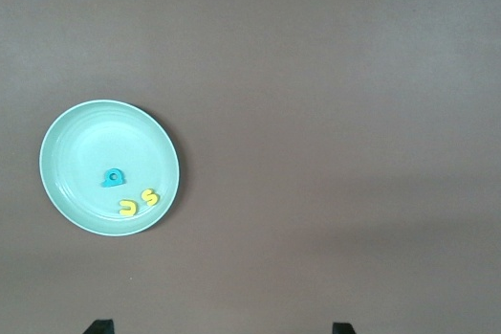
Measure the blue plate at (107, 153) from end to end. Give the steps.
True size: about 20.0 cm
Opposite edges: (58, 117), (160, 218)
Size in pixels = sqrt((160 - 58)^2 + (218 - 117)^2) = 144 px
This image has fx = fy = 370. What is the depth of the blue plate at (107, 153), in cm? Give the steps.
Distance from the camera = focal length * true size / size in pixels = 370 * 20.0 / 144 = 51.4 cm
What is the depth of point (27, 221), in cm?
57.2
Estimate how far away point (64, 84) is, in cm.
52.4
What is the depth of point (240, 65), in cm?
52.6
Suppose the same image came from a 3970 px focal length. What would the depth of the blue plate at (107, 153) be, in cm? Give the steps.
Distance from the camera = focal length * true size / size in pixels = 3970 * 20.0 / 144 = 551.4 cm
